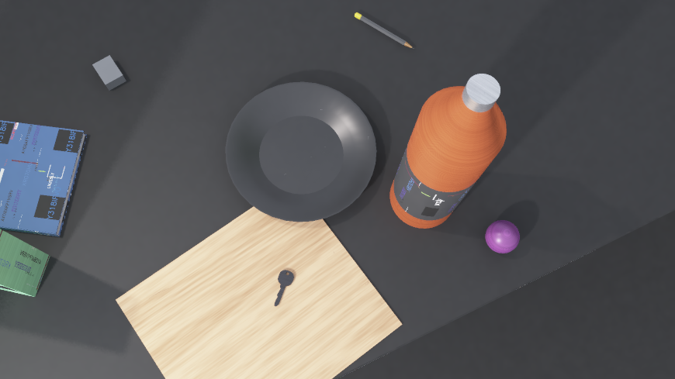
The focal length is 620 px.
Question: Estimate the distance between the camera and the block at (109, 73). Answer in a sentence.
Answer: Its depth is about 33.7 in.

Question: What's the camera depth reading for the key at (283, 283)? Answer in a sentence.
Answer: It's about 31.0 in away.

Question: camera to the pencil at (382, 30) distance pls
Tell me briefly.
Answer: 35.8 in, roughly.

